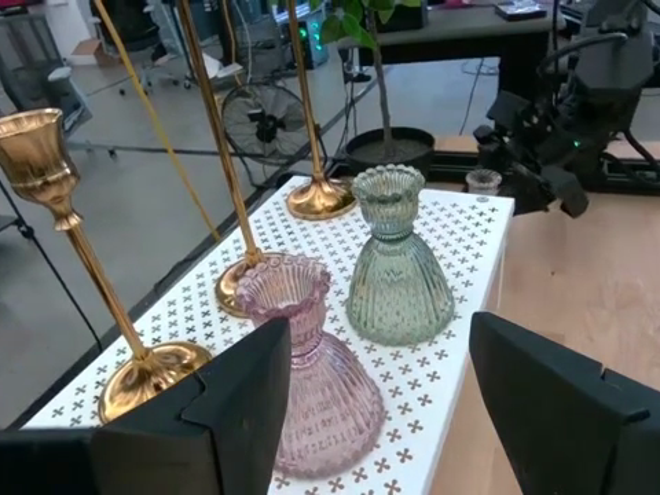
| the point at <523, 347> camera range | 3.2 inches. |
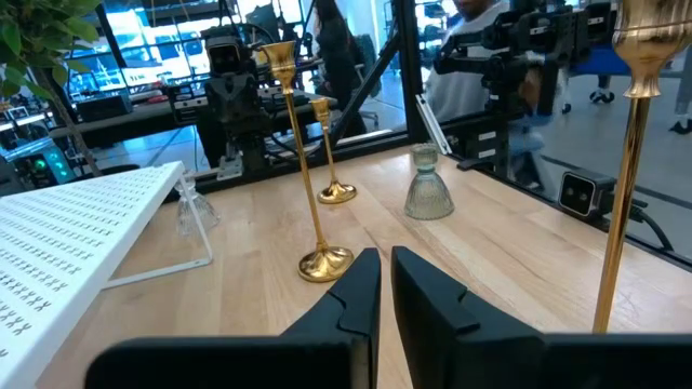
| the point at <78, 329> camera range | 14.6 inches. |
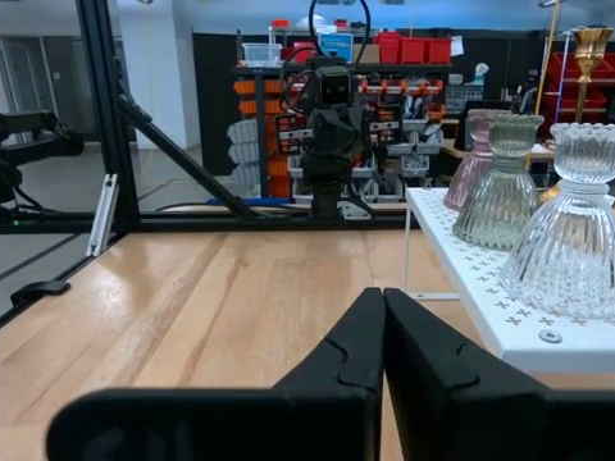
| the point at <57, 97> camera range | 167.2 inches. |
